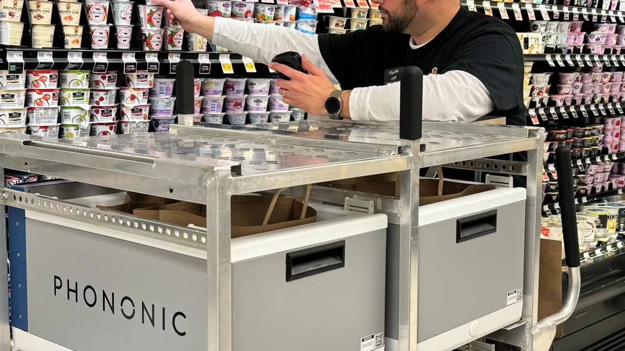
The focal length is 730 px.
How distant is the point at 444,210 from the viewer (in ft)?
4.31

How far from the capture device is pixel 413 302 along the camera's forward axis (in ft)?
4.13

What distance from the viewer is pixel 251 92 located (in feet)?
10.9

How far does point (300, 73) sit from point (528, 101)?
309 centimetres

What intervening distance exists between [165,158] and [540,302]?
3.48ft

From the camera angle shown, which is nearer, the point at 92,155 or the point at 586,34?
the point at 92,155

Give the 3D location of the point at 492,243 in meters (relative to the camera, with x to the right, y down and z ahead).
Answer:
(0.35, 0.13, 1.45)

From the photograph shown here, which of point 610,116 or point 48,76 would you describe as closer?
point 48,76

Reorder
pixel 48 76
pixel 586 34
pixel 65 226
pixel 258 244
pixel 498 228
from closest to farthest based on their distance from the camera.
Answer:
pixel 258 244 → pixel 65 226 → pixel 498 228 → pixel 48 76 → pixel 586 34

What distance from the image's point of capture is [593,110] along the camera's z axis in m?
5.04

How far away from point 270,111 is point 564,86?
233 centimetres

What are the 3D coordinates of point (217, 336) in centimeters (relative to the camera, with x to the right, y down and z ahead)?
(-12, 21, 97)

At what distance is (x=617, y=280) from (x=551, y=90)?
55.4 inches

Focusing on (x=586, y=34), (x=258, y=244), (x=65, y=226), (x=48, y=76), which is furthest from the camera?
(x=586, y=34)

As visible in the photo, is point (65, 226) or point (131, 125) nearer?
point (65, 226)

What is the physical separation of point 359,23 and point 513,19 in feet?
5.34

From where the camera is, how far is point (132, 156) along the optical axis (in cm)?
107

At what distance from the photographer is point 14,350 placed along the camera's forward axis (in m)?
1.38

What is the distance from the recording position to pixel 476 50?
1.95 meters

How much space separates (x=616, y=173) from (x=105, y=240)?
5.02 meters

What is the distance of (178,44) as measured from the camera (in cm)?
299

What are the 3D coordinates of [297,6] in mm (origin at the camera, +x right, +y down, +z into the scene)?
(-69, -757, 3274)

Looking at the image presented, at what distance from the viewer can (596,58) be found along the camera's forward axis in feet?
16.2
